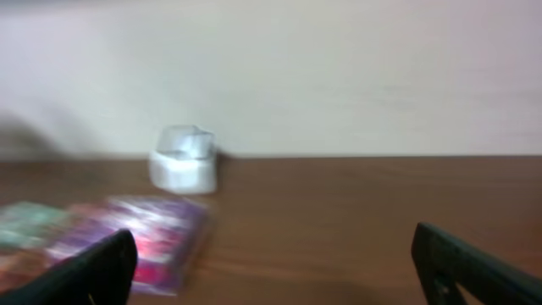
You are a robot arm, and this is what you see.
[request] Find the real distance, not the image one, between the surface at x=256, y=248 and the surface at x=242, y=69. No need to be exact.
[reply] roughly 14 inches
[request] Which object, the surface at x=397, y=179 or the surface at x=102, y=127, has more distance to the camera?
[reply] The more distant is the surface at x=102, y=127.
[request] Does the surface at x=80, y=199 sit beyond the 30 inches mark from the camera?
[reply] no
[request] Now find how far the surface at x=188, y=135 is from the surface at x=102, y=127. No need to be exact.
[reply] Best guess: 10 inches.
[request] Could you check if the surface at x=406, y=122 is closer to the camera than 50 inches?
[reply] yes
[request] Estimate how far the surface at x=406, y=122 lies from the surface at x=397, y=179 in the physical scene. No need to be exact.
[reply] Looks like 5 inches.
